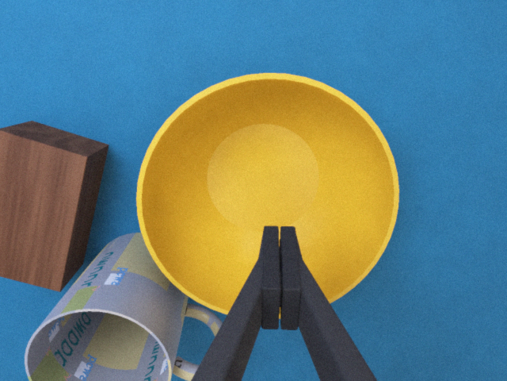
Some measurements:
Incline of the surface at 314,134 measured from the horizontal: 44 degrees
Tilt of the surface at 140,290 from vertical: 0 degrees
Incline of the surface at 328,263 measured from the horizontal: 66 degrees
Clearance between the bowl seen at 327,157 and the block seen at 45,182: 4 cm
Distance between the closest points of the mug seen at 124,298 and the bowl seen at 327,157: 1 cm
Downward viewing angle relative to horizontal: 71 degrees
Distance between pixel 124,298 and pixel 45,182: 9 cm
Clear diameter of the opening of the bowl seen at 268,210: 15 cm
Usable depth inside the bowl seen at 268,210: 6 cm
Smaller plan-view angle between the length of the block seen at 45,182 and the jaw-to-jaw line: 72 degrees
